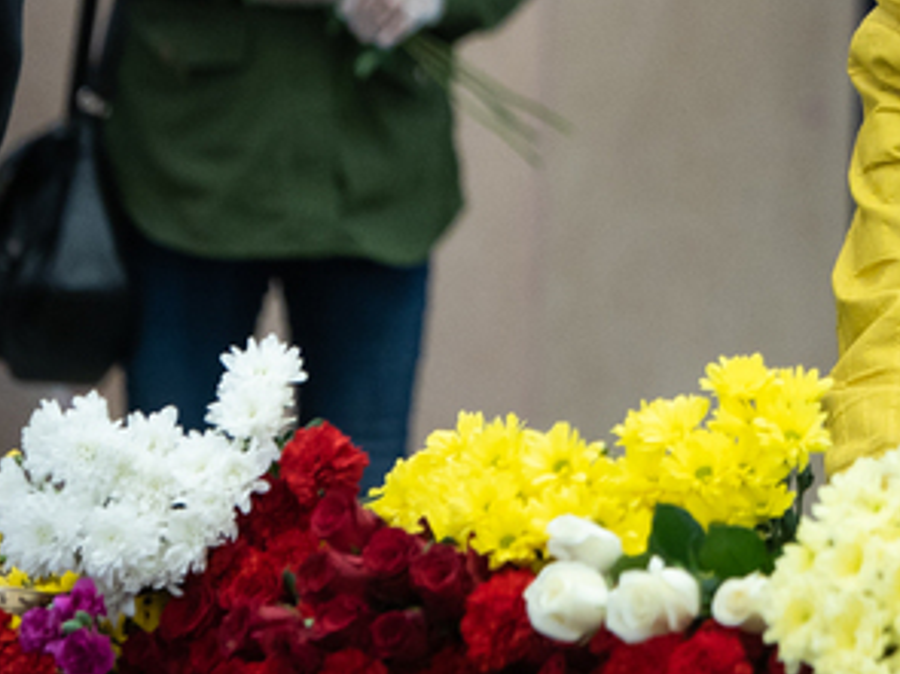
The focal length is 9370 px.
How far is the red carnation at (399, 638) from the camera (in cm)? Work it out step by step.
Edges: (370, 635), (428, 635)
True span ≈ 3.9 cm
Span in the image = 428 − 370 = 58 px
Distance from the camera = focal length × true span / span in the image = 9370 × 3.9 / 58 = 630.1 cm
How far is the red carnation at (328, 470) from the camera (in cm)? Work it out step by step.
Edges: (278, 462), (368, 462)
True span ≈ 6.3 cm
Span in the image = 368 − 278 = 90 px
Distance from the camera = focal length × true span / span in the image = 9370 × 6.3 / 90 = 655.9 cm
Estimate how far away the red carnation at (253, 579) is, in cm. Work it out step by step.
Edges: (211, 577), (281, 577)
True span ≈ 4.9 cm
Span in the image = 281 − 211 = 70 px
Distance from the camera = focal length × true span / span in the image = 9370 × 4.9 / 70 = 655.9 cm
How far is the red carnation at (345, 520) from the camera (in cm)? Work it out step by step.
Edges: (318, 500), (367, 541)
True span ≈ 4.4 cm
Span in the image = √((367 − 318)² + (541 − 500)²) = 64 px
Distance from the camera = focal length × true span / span in the image = 9370 × 4.4 / 64 = 644.2 cm
